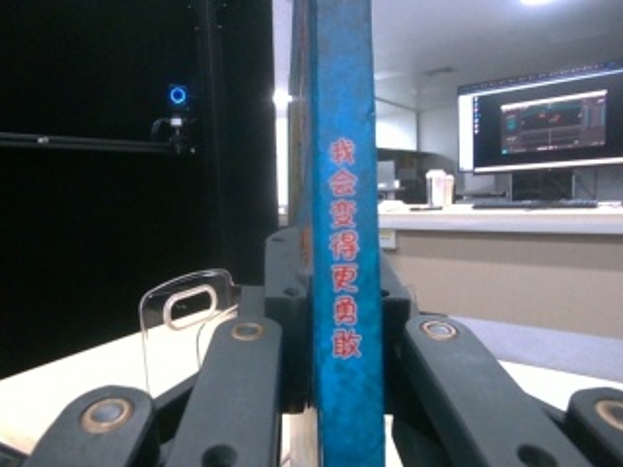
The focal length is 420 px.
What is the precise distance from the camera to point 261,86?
1.73 metres

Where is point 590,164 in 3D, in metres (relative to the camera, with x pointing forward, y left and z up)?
(1.702, -1.065, 0.265)

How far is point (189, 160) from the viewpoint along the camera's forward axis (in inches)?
67.31

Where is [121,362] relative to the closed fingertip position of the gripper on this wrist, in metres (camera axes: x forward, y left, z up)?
(0.485, 0.278, -0.183)

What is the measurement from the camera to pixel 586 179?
2.37 meters

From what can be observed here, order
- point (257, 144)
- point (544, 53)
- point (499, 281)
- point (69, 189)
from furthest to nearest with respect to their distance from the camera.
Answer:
point (544, 53) → point (257, 144) → point (499, 281) → point (69, 189)

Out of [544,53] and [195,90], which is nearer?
[195,90]

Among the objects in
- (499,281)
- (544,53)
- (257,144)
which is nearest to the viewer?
(499,281)

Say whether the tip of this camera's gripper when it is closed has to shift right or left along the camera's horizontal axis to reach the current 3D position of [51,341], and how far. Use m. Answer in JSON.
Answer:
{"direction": "left", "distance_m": 0.843}

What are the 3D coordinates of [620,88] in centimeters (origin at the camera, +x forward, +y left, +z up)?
(163.0, -112.0, 52.9)

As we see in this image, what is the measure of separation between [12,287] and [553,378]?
4.499 ft

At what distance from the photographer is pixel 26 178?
1225 mm

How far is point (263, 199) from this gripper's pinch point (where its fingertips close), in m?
1.69

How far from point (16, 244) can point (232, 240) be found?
2.587ft

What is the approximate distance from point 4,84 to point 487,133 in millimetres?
1795

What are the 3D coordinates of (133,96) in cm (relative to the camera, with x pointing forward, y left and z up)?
(150.6, 65.6, 50.6)

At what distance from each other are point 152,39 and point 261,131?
0.54m

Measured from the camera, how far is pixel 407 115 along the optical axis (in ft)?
17.40

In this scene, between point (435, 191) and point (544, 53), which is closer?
point (435, 191)

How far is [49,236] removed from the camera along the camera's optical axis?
128.7 cm

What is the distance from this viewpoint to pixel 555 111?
173.6 centimetres

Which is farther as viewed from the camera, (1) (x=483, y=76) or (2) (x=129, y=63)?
(1) (x=483, y=76)

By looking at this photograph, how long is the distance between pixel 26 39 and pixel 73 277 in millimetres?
754

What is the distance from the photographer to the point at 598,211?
147.4 centimetres

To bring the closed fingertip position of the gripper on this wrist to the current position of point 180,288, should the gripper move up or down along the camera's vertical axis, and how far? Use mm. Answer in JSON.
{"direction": "down", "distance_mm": 54}

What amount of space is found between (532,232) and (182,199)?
129.4 cm

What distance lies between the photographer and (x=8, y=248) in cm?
119.1
